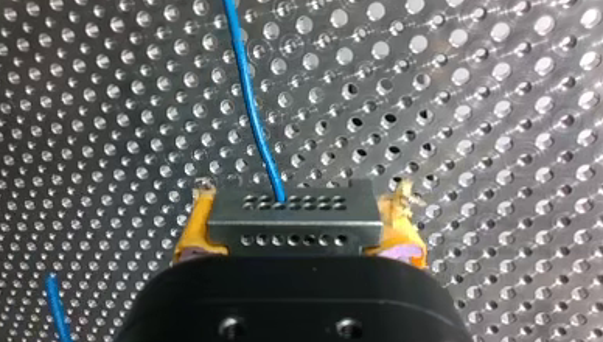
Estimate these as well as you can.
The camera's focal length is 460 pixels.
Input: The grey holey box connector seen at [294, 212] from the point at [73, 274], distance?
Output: Approximately 14 inches.
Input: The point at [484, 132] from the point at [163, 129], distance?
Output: Approximately 8 inches.
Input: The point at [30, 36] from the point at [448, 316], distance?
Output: Approximately 13 inches.
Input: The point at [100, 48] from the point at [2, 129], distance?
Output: Approximately 5 inches.
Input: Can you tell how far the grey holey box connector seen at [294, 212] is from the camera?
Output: Approximately 5 inches.
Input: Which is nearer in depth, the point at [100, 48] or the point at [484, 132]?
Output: The point at [484, 132].
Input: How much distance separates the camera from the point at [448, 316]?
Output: Approximately 3 inches.
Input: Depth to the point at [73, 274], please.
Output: Approximately 16 inches.
